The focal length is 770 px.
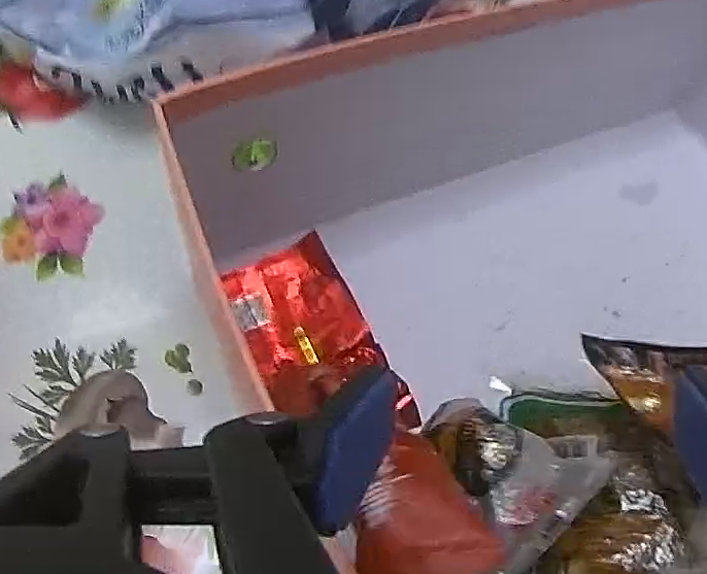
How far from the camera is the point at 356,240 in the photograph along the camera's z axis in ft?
1.247

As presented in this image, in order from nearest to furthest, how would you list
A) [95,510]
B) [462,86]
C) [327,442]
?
[95,510]
[327,442]
[462,86]

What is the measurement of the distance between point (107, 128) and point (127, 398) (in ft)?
0.491

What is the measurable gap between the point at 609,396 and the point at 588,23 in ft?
0.567

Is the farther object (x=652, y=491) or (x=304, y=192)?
(x=304, y=192)

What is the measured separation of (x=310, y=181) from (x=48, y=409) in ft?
0.526

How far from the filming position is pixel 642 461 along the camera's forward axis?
27.4cm

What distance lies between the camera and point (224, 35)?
35.8 cm

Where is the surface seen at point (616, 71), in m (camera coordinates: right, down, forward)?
(0.135, -0.112, 0.373)

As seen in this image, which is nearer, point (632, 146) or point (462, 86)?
point (462, 86)

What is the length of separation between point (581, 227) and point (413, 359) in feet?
0.389

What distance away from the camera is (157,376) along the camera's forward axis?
344mm

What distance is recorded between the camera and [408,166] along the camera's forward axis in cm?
37.0

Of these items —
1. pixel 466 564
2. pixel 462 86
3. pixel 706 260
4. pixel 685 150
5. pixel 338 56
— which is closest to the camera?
pixel 466 564

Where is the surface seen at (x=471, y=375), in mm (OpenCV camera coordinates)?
(53, 41, 350)

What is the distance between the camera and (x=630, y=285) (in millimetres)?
376

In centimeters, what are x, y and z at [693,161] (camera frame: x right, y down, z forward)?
(19.6, -7.2, 41.5)

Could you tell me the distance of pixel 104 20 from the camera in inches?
16.22

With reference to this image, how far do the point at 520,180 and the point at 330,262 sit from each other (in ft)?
0.408

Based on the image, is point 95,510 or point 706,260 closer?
point 95,510

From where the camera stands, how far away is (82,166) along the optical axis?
0.389m

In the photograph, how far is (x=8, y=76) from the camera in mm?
410

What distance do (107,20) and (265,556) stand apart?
0.400m
